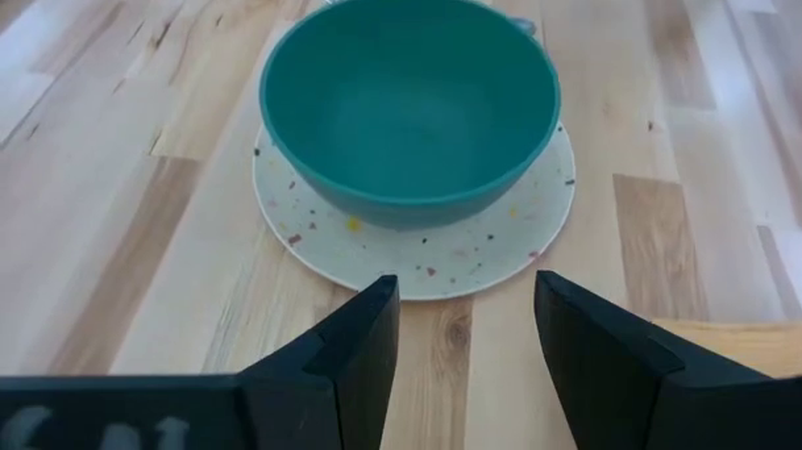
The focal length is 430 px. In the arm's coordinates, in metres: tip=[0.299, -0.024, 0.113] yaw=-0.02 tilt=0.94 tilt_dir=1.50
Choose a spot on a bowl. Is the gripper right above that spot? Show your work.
Bowl: pixel (408, 101)
Spot straight below the gripper: (428, 391)
Offset right in the image ≈ -0.014 m
Offset up in the image ≈ 0.175 m
Image right, in the arm's axes = (cos(yaw), sin(yaw)) = (cos(-0.02), sin(-0.02)) = (1.000, -0.020)
Image up, in the arm's axes = (-sin(yaw), cos(yaw)) = (0.020, 1.000)
Move = offset right × image right + offset up × image up = -0.014 × (1.000, -0.020) + 0.175 × (0.020, 1.000) = (-0.011, 0.175) m
Goal = tip + move = (0.299, -0.024) + (-0.011, 0.175) = (0.288, 0.151) m
Distance to move = √((-0.011)² + 0.175²) = 0.175 m
Lined up (within 0.02 m)? 0.175 ≥ 0.02, so no
